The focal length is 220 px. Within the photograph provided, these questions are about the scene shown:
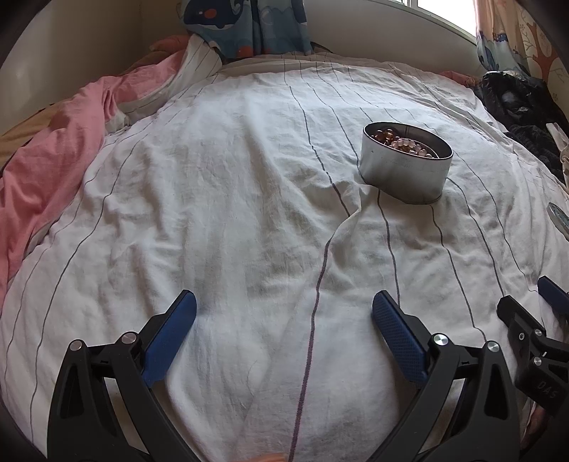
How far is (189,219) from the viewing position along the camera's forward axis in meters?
0.15

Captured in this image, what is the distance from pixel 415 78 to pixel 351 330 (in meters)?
0.91

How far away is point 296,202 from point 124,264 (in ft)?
0.43

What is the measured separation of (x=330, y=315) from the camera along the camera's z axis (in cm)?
10.4

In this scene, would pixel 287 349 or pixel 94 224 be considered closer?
pixel 287 349

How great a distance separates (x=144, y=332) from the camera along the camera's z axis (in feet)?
0.22

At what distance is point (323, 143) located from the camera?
0.24m

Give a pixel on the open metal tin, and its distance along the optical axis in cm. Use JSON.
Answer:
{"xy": [403, 170], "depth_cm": 16.3}

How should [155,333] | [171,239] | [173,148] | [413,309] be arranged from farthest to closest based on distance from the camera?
[173,148] > [171,239] > [413,309] > [155,333]

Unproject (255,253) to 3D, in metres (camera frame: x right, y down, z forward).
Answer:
(-0.017, 0.013, 0.132)

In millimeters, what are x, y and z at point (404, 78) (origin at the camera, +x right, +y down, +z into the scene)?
(455, -577, 577)

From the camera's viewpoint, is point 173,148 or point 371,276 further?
point 173,148

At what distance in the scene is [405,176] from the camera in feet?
0.54

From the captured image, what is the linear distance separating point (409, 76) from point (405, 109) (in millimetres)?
467

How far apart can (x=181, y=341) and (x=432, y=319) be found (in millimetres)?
138

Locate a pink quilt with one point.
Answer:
(46, 166)

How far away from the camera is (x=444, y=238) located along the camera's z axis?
144mm

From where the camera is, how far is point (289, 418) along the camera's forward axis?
6.3 centimetres

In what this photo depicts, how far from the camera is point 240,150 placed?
0.660 ft
